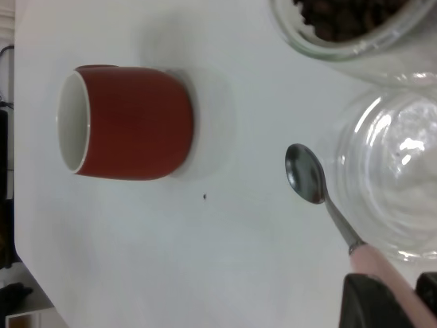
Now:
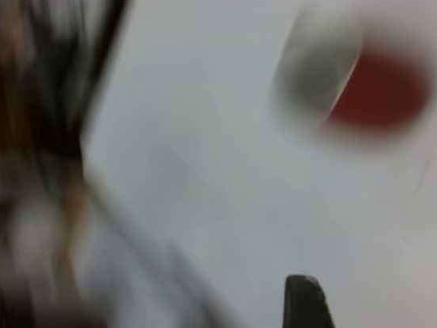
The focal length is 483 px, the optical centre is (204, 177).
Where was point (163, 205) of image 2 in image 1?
[71, 280]
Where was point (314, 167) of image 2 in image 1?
[148, 215]
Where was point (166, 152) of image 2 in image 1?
[65, 229]
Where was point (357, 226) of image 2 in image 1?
[182, 261]
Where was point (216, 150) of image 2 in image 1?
[93, 217]
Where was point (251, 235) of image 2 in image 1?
[126, 290]
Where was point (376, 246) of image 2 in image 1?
[195, 275]
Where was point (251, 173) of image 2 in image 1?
[115, 232]
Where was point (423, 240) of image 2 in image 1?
[219, 261]
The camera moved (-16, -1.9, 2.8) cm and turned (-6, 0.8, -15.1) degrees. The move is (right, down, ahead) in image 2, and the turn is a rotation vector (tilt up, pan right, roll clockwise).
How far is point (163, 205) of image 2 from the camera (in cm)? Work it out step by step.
Match in image 1: (71, 280)
Lens distortion: small
Corrected for the turn = (71, 280) rotated by (6, -0.8, 15.1) degrees = (50, 190)
Disparity in x = 50 - 163 = -113 px
Pixels from centre = 50 - 204 = -154 px
Depth = (focal length × move right - pixels from centre × move ahead) / disparity = (483 × (-16) - (-154) × 2.8) / (-113) = (-7728 - (-431.2)) / (-113) = -7296.8 / (-113) = 64.6 cm
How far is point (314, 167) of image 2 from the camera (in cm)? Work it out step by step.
Match in image 1: (148, 215)
Lens distortion: small
Corrected for the turn = (148, 215) rotated by (6, -0.8, 15.1) degrees = (140, 148)
Disparity in x = 140 - 314 = -174 px
Pixels from centre = 140 - 204 = -64 px
Depth = (focal length × move right - pixels from centre × move ahead) / disparity = (483 × (-16) - (-64) × 2.8) / (-174) = (-7728 - (-179.2)) / (-174) = -7548.8 / (-174) = 43.4 cm
